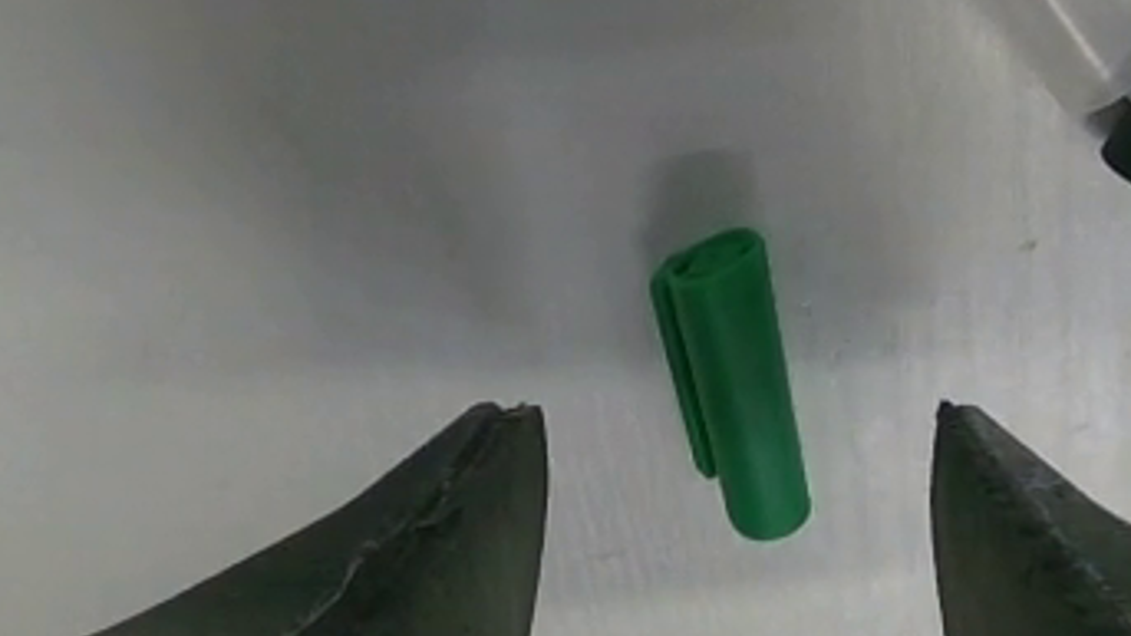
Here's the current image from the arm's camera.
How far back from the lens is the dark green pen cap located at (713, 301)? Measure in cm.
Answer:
14.8 cm
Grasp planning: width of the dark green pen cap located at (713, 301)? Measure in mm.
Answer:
14 mm
